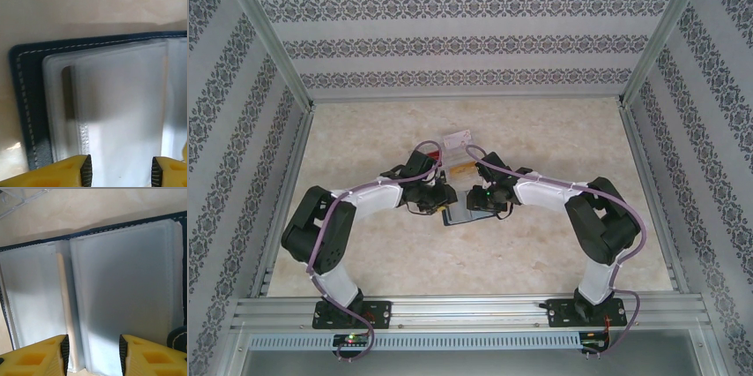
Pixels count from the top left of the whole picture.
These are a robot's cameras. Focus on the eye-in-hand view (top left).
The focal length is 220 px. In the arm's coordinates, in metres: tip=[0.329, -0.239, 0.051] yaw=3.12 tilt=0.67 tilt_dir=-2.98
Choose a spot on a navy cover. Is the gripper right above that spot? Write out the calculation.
Navy cover: at (25, 91)
Going straight down, the gripper lands at: (96, 143)
Error right in the image ≈ -0.027 m
Error up in the image ≈ 0.031 m
Image right, in the arm's axes = (cos(yaw), sin(yaw)) = (cos(3.12), sin(3.12)) = (-1.000, 0.022)
Image up, in the arm's axes = (-sin(yaw), cos(yaw)) = (-0.022, -1.000)
Move = error right × image right + error up × image up = -0.027 × (-1.000, 0.022) + 0.031 × (-0.022, -1.000) = (0.026, -0.032) m
New position = tip + move = (0.329, -0.239) + (0.026, -0.032) = (0.355, -0.271) m
Length of the move = √(0.026² + (-0.032)²) = 0.041 m
Lined up (within 0.02 m)? 0.041 ≥ 0.02, so no
